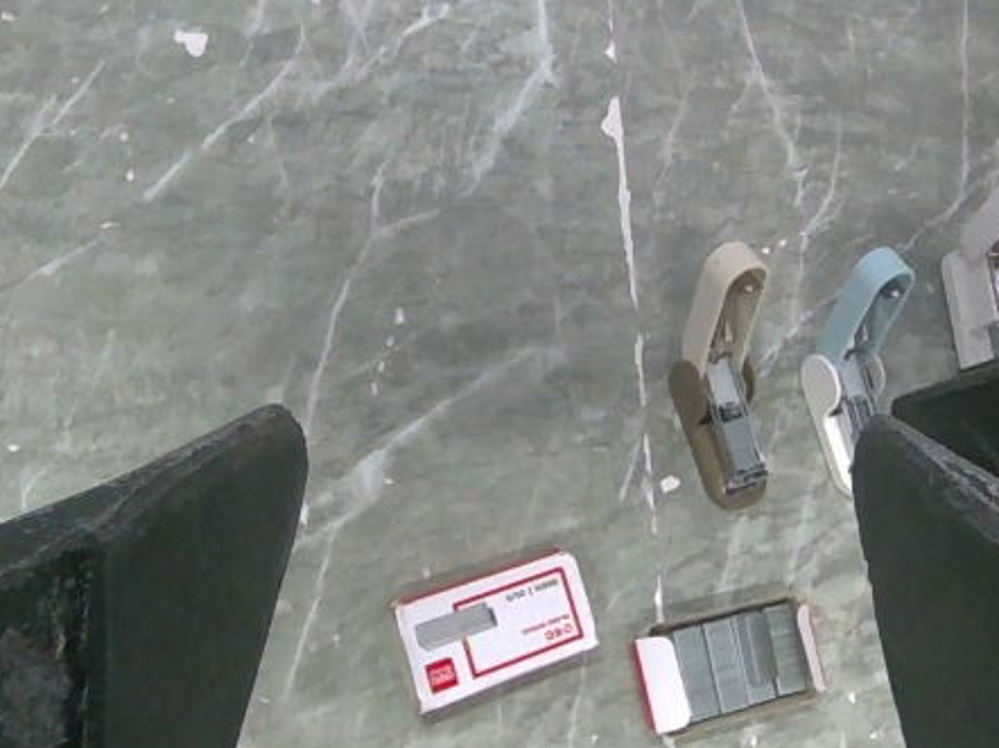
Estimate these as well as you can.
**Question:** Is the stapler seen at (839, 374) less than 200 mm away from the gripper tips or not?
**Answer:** no

